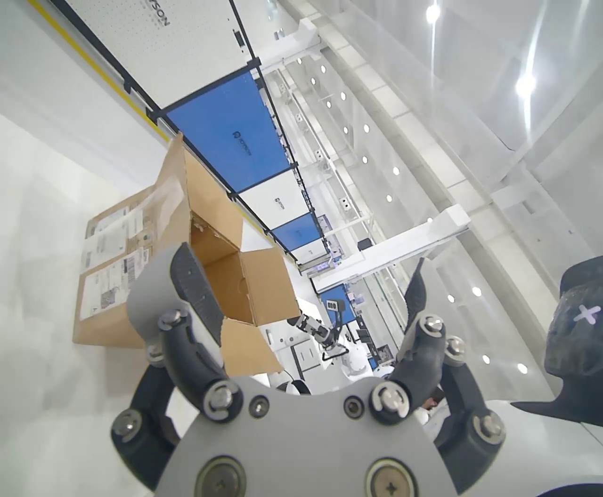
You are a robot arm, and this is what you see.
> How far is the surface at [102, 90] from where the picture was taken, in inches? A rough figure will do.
62
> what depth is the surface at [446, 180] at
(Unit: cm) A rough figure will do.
502
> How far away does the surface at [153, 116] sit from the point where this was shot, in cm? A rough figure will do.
210
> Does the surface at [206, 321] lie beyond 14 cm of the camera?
No.
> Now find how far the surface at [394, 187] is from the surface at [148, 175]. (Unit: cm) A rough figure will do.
639
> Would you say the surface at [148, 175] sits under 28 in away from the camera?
No.
